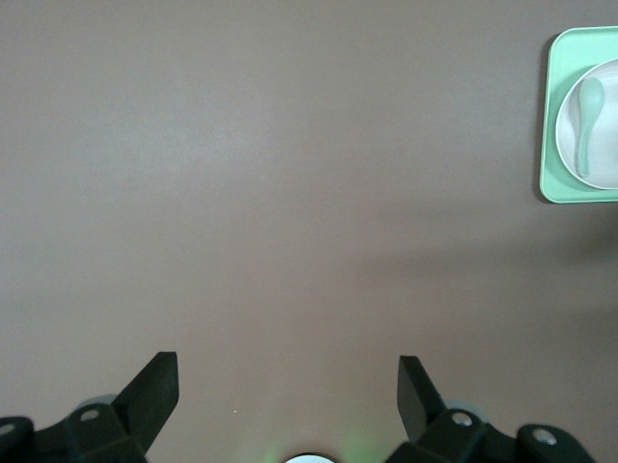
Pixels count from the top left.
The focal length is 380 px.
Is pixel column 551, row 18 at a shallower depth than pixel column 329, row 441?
yes

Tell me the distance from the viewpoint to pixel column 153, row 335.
Depth: 26.2 inches.

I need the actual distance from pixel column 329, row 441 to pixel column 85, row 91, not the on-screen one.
29.2 inches

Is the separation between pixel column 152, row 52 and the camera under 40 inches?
yes

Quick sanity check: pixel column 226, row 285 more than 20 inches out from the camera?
yes

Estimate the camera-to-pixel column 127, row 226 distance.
25.0 inches, roughly.

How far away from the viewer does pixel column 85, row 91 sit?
23.6 inches from the camera.

